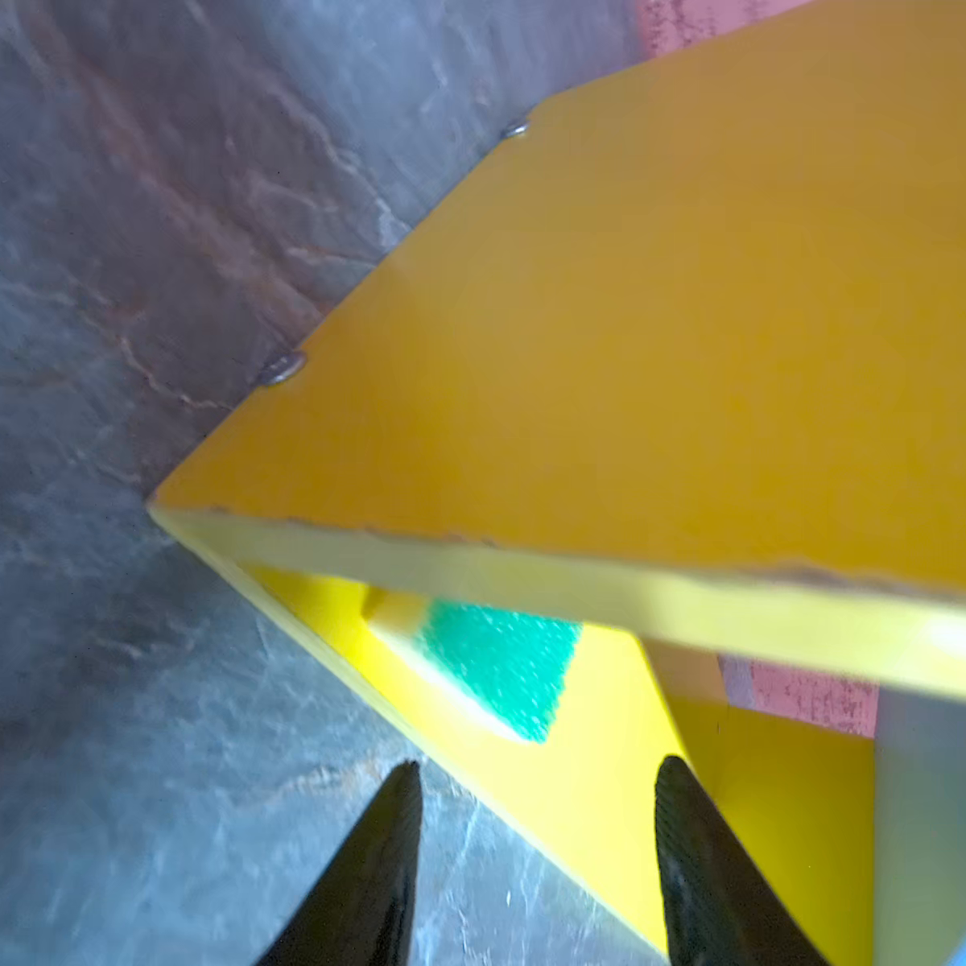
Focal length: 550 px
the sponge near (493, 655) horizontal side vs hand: left
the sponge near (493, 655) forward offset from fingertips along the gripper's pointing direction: 1.8 in
